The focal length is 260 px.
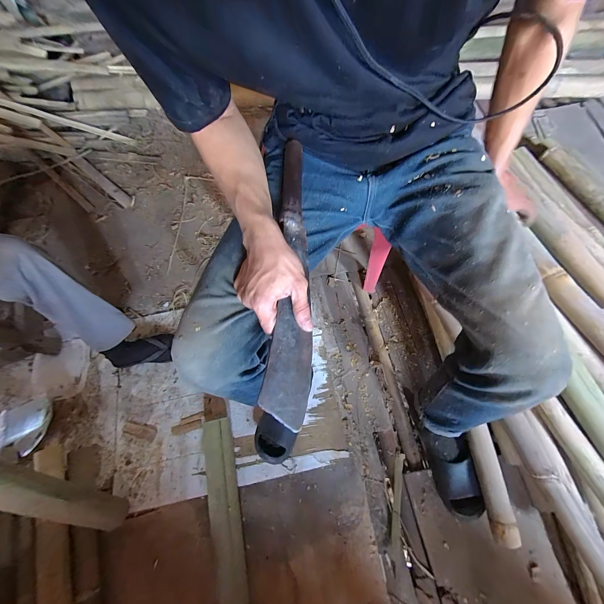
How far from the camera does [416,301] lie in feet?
2.99

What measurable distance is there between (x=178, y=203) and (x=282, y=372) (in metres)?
1.05

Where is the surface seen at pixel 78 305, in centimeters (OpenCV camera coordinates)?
(-57.9, 0.9, 66.3)

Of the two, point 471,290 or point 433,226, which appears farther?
point 433,226

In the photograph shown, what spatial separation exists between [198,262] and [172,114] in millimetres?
710

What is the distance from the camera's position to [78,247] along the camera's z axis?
39.70 inches

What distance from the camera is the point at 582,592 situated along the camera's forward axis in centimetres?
64.0

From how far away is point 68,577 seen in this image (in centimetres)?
64.4

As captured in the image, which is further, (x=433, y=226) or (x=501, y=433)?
(x=501, y=433)

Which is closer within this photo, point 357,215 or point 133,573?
point 357,215

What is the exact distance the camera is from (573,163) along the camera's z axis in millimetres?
1011

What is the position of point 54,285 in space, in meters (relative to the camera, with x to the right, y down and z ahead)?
(-0.576, -0.037, 0.596)

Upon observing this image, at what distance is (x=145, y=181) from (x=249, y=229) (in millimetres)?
1093

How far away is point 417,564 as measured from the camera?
2.260 feet

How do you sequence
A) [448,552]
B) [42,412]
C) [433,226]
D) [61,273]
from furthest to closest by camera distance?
[42,412], [448,552], [61,273], [433,226]

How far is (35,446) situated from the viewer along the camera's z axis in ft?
2.60

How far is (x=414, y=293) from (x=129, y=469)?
108.3cm

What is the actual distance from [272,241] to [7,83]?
1.73 m

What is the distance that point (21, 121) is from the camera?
1.07 meters

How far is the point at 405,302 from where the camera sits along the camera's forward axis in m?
0.92

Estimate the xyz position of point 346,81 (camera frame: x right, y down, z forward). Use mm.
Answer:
(47, -233, 270)

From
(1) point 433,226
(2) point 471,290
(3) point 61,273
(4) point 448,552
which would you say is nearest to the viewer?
(2) point 471,290

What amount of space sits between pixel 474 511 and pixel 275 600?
567 mm
